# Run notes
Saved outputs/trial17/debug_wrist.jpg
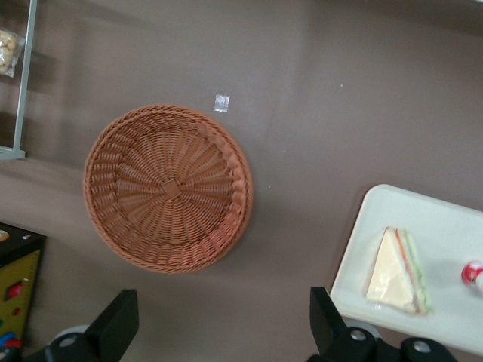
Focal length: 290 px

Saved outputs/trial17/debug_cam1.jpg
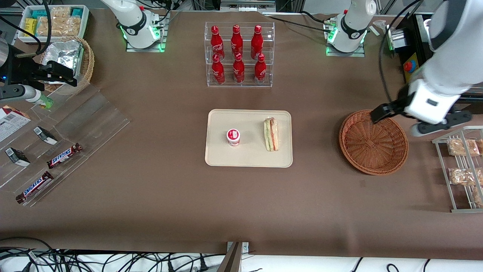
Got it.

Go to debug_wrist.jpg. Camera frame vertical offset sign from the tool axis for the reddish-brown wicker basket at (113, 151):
up
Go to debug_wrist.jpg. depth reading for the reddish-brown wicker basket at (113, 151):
51.8 cm
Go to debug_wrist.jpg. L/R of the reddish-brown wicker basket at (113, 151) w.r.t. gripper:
left
